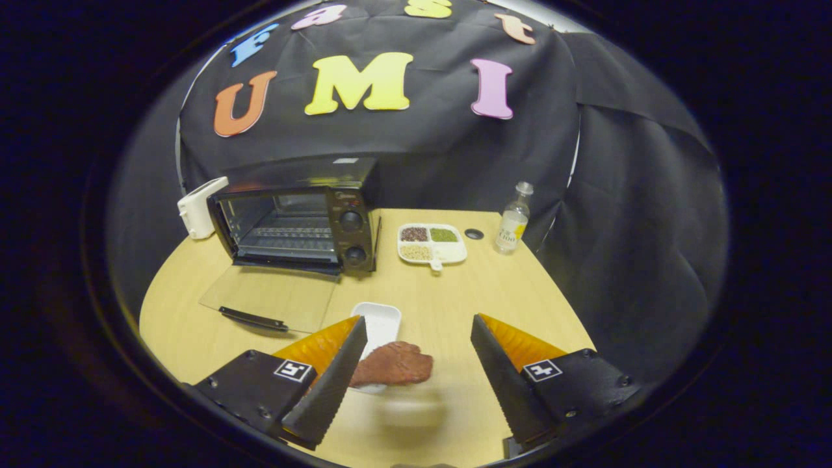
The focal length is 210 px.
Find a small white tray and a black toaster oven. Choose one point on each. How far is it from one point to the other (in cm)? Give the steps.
Small white tray: pixel (449, 252), depth: about 45.8 cm
Black toaster oven: pixel (293, 220), depth: about 47.5 cm
Difference in the image plane: about 40.8 cm
Depth difference = 47.5 - 45.8 = 1.7 cm
Total distance = sqrt(difference in the image plane^2 + depth difference^2) = sqrt(40.8^2 + 1.7^2) = 40.8 cm
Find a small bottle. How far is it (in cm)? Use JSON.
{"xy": [515, 213], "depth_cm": 42.4}
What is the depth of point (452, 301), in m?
0.354
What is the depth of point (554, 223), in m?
0.818
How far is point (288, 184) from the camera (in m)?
0.285
